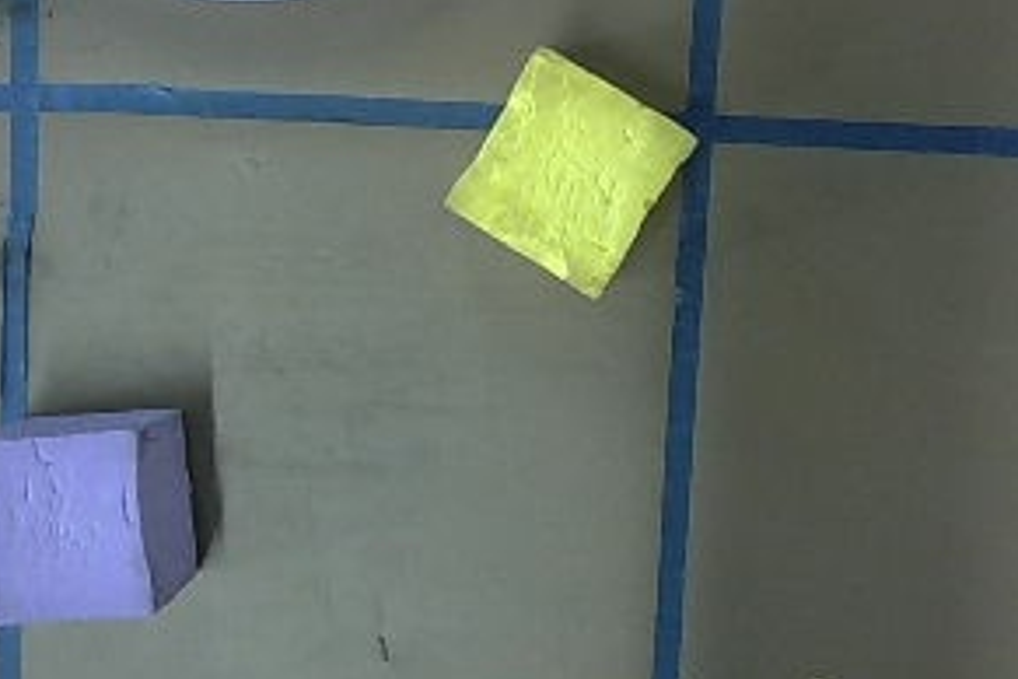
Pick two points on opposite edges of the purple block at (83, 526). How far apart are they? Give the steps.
True size ≈ 6.5 cm
Edge pixels: (76, 418), (90, 617)
Size in pixels = √((90 - 76)² + (617 - 418)²) = 199 px
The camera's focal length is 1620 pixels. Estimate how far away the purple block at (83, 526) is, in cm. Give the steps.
Depth = focal length × true size / size in pixels = 1620 × 6.5 / 199 = 52.9 cm
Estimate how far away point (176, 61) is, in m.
0.575
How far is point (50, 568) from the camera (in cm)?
53.0
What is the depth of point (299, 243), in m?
0.579
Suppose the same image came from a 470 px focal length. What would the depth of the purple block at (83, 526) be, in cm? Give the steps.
Depth = focal length × true size / size in pixels = 470 × 6.5 / 199 = 15.4 cm
